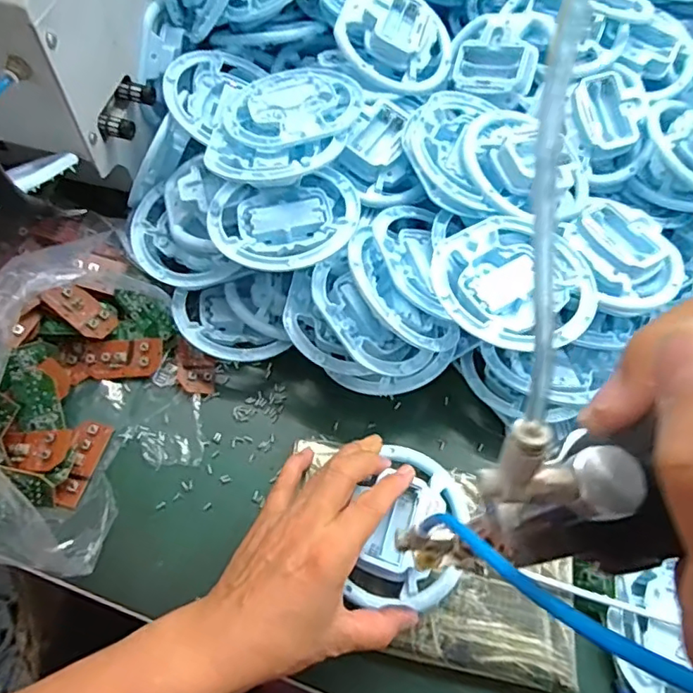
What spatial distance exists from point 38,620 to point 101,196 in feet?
1.261

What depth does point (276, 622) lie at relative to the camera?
0.298m

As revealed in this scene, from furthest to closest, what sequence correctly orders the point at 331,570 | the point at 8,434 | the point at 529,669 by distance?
the point at 8,434
the point at 529,669
the point at 331,570

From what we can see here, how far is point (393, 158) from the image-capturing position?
1.365 feet

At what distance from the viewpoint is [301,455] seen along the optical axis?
38.9 cm

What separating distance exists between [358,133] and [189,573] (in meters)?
0.338

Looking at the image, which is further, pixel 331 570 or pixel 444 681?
pixel 444 681

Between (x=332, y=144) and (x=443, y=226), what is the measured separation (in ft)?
0.329

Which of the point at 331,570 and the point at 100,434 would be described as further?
the point at 100,434

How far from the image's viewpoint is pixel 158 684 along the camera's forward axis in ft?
0.928

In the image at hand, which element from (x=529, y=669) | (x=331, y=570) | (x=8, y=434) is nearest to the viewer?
(x=331, y=570)

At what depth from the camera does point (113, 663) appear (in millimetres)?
293

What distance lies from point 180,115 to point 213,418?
232 millimetres

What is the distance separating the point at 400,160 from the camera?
41.9 cm

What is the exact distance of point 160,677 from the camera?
0.933 ft

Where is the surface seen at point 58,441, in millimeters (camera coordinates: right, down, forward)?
(-204, 67, 392)

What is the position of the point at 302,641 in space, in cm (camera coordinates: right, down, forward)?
(-2.4, 15.7, 30.0)

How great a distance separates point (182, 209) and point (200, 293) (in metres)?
0.068

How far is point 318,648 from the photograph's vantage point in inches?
12.10

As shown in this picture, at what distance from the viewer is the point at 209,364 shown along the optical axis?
44.0 centimetres

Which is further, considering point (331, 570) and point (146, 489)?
point (146, 489)

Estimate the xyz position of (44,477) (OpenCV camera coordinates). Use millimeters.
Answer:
(-210, 90, 386)

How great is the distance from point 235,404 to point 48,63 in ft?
0.866
